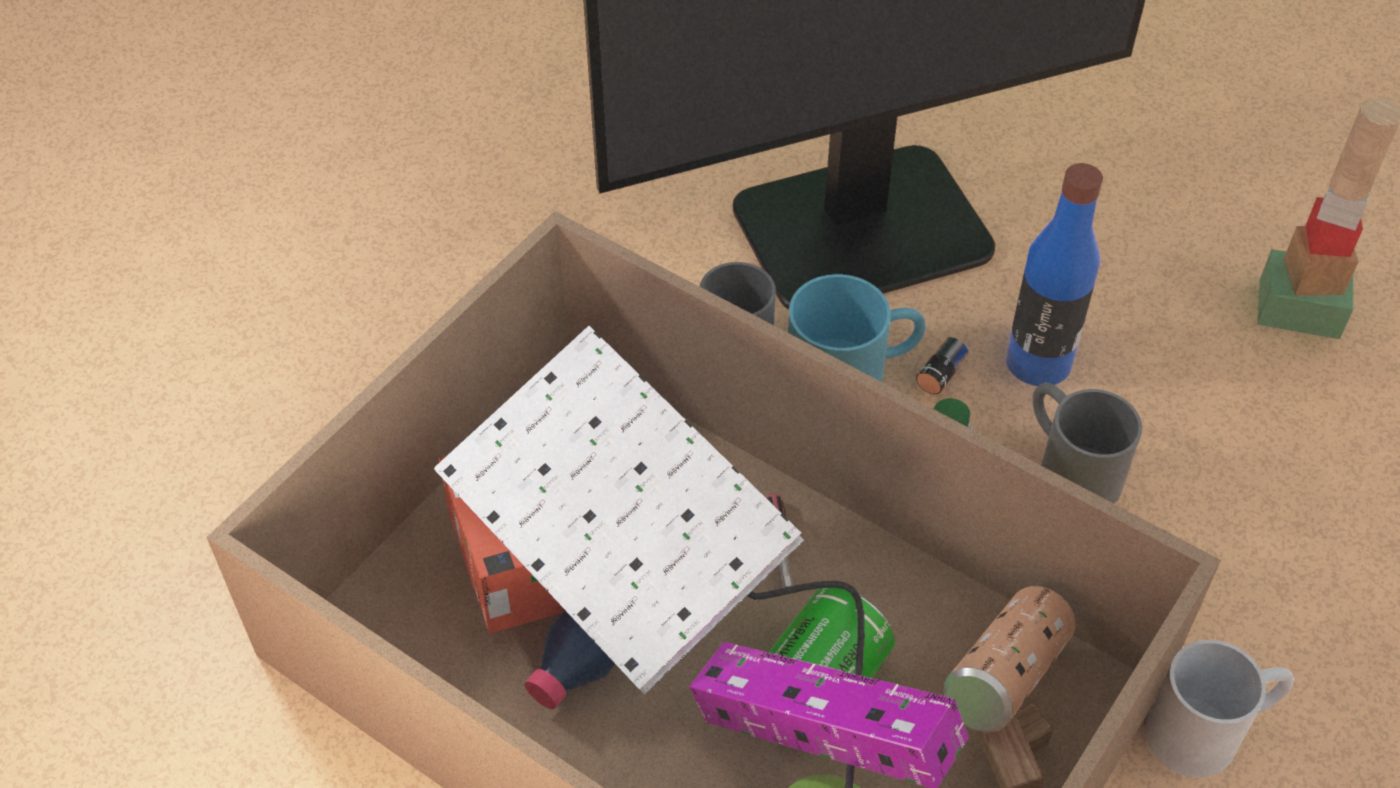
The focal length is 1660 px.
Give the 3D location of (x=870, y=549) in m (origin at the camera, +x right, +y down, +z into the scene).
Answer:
(0.141, 0.129, 1.380)

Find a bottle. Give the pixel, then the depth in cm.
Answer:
[1057,284], 138.7 cm

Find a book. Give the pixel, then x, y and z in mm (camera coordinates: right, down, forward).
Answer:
(619, 508), at (-59, 84, 1226)

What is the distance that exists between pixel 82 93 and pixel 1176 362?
1138mm

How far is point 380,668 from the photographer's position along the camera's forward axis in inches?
45.19

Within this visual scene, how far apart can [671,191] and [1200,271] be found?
0.514 metres

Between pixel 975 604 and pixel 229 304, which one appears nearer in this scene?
pixel 975 604

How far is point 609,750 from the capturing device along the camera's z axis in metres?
1.267

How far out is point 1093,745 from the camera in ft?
3.562

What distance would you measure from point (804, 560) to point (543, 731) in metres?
0.258

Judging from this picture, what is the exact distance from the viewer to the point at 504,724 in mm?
1097

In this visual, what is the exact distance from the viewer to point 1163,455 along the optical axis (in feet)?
4.734

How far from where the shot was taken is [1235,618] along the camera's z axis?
4.400ft

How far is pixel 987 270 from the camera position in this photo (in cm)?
157.9

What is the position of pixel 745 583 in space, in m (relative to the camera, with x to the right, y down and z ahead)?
(0.033, 0.136, 1.193)

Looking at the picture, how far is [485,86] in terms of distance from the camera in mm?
1745

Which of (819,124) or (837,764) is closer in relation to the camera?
(837,764)

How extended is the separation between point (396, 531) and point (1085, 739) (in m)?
0.581

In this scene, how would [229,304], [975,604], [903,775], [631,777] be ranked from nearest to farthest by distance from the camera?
[903,775]
[631,777]
[975,604]
[229,304]
